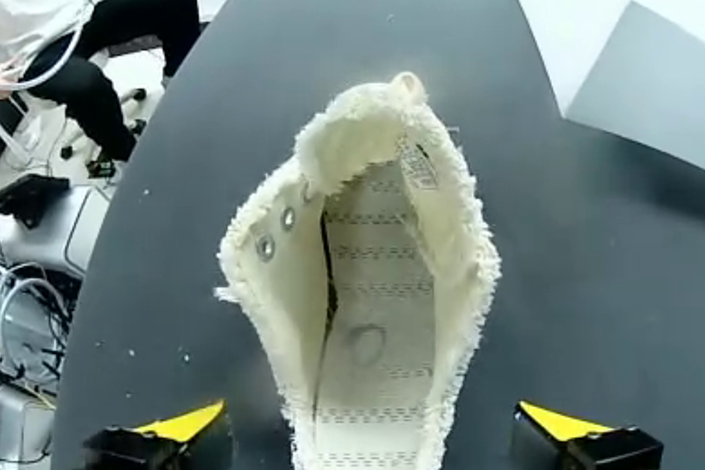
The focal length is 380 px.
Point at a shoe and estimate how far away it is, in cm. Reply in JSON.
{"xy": [364, 319], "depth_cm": 21.4}
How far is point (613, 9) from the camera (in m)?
0.190
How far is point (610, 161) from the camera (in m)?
0.285
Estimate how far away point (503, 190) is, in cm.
26.3
